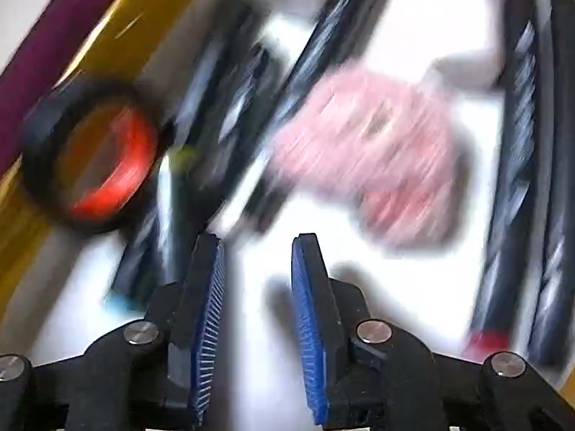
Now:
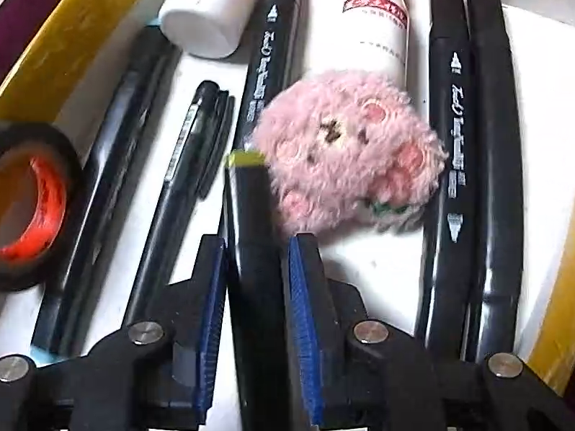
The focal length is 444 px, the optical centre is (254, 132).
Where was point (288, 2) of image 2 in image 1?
moved
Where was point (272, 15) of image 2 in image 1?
moved
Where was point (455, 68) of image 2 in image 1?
moved
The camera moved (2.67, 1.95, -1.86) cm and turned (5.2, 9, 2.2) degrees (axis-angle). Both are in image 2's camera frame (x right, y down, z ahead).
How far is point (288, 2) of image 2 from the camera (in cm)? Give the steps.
Match in image 1: it moved, so can't triangulate
Depth ~ 16.9 cm
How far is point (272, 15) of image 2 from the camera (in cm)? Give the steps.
Match in image 1: it moved, so can't triangulate
Depth ~ 16.6 cm
